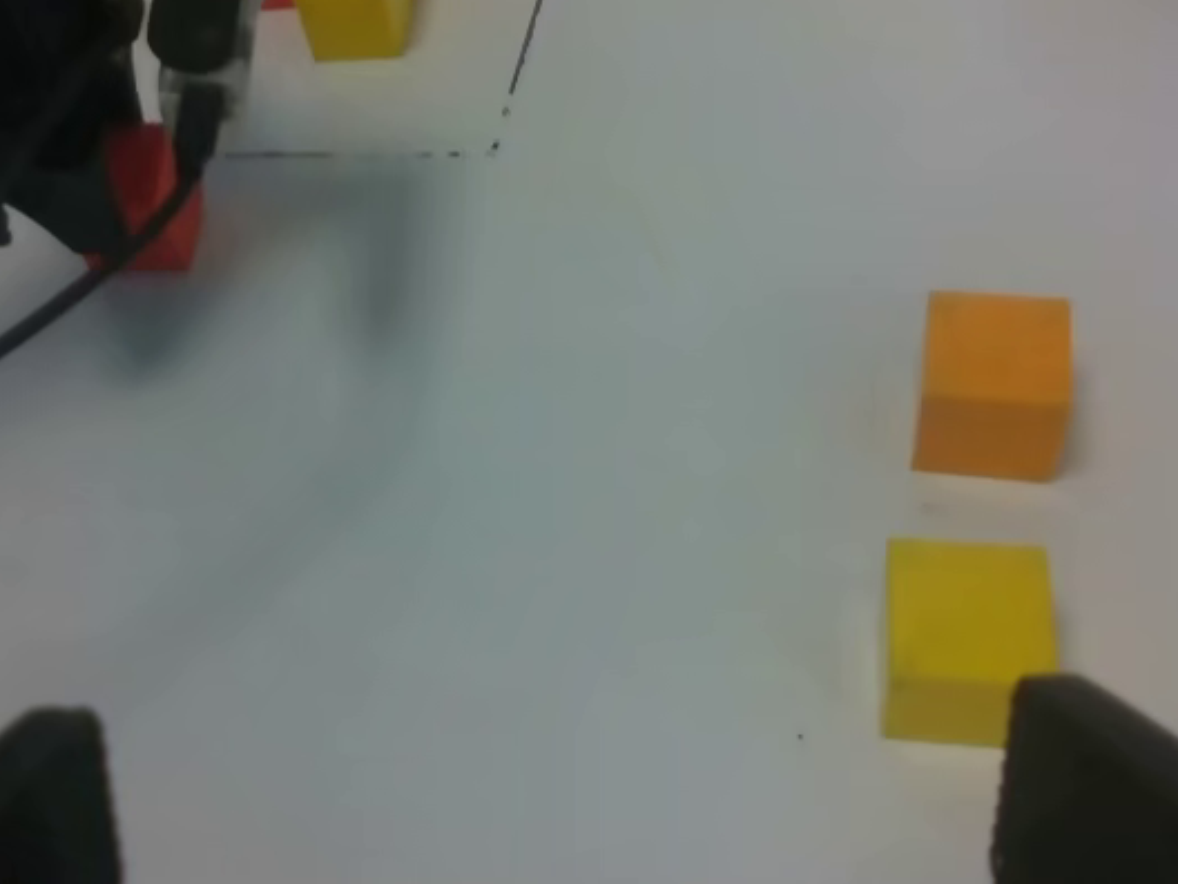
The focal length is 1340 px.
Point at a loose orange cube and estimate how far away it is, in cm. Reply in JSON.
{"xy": [993, 382], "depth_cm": 39.0}
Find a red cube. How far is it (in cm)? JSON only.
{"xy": [148, 202], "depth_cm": 46.0}
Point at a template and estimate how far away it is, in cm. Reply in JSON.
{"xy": [458, 45], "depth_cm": 59.4}
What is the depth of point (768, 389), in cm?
44.8
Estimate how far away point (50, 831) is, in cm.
10.4
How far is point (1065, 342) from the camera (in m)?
0.394
